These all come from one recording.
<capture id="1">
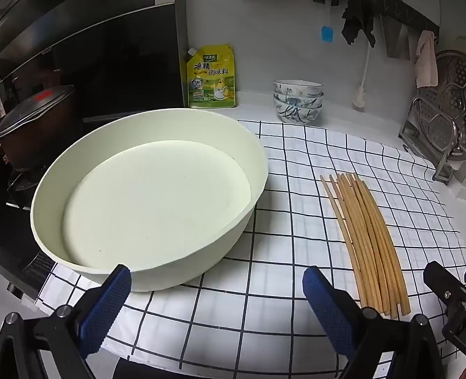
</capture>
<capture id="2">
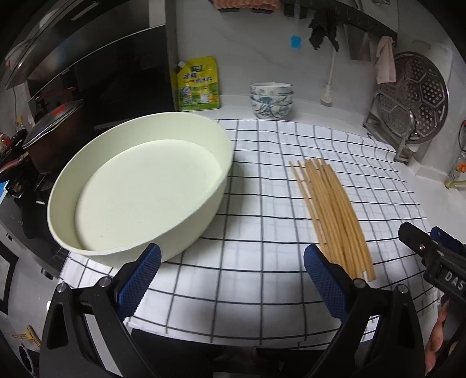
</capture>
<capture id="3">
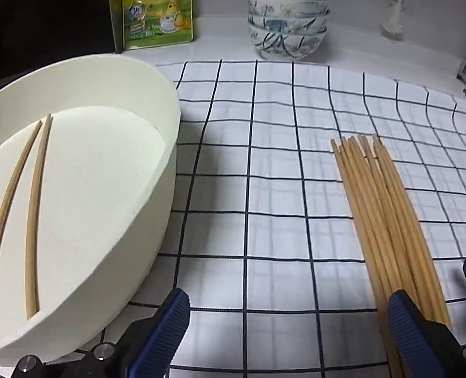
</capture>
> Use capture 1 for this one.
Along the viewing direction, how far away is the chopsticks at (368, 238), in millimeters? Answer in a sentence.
The chopsticks at (368, 238) sit about 242 millimetres away.
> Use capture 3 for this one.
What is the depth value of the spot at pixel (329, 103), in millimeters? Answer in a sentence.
It's 335 millimetres away.
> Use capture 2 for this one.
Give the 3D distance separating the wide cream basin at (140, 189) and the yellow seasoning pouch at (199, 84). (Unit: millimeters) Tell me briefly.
About 398 millimetres apart.
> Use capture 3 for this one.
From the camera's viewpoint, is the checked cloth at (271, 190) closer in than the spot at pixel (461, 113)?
Yes
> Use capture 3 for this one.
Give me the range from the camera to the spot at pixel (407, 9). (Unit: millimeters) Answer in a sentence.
I'd say 397 millimetres.
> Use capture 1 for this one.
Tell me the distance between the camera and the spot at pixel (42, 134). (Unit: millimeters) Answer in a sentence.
I'd estimate 237 millimetres.
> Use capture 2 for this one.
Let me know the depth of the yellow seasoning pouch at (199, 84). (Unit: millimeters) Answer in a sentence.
The depth is 463 millimetres.
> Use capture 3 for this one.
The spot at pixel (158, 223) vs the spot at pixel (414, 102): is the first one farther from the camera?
No
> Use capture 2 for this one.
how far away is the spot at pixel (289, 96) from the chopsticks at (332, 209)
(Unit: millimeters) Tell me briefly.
Roughly 303 millimetres.
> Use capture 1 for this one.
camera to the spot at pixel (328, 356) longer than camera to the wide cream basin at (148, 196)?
No
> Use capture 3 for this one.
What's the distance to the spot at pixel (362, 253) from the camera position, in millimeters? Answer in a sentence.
I'd say 200 millimetres.
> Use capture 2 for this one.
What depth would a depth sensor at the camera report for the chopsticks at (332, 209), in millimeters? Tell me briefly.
245 millimetres.
